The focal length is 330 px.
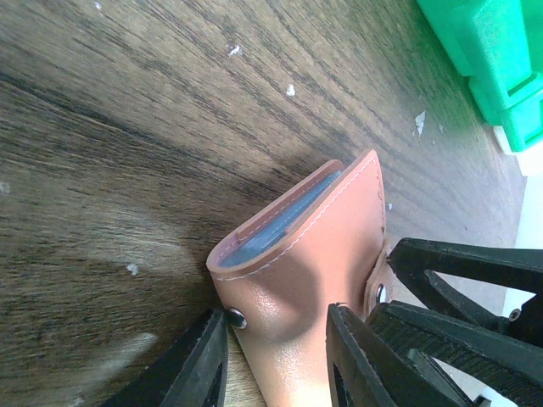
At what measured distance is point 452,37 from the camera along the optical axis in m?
0.189

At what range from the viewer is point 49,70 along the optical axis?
0.199 feet

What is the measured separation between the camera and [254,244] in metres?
0.094

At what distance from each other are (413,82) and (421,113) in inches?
0.87

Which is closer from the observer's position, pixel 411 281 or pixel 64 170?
pixel 64 170

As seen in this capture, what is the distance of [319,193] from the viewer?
0.111 meters

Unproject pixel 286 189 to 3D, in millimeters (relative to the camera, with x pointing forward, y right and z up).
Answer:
(115, 4, 6)

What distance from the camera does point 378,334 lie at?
0.106 m

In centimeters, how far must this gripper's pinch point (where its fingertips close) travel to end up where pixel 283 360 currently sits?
1.1

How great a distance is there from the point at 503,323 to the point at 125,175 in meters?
0.161

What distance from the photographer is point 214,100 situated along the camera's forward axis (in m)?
0.088

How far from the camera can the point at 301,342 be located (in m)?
0.099

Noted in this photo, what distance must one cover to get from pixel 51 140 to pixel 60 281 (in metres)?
0.028

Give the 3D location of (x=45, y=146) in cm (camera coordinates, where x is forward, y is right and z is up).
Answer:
(6.2, -4.3, 1.1)

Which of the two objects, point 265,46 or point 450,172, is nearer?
point 265,46

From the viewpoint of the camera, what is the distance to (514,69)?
0.194 meters

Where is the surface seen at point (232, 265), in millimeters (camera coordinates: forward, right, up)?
(87, -11, -16)

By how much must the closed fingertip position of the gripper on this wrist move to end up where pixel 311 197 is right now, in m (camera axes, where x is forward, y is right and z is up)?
(0.014, 0.011, 0.037)

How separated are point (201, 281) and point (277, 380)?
39 mm

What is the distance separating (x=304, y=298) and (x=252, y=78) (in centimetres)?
6.6

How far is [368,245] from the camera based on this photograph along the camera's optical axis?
5.05 inches

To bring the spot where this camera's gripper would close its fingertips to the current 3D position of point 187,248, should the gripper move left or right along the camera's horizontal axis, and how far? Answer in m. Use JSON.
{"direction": "left", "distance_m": 0.024}

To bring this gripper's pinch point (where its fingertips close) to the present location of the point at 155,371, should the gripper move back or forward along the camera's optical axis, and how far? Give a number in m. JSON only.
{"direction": "back", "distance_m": 0.036}

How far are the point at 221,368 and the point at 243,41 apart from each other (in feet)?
0.298

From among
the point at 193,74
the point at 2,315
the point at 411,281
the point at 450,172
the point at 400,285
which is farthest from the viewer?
the point at 450,172

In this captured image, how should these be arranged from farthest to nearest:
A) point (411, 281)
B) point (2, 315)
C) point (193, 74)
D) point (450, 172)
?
point (450, 172) > point (411, 281) > point (193, 74) > point (2, 315)

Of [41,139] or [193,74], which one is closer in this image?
[41,139]
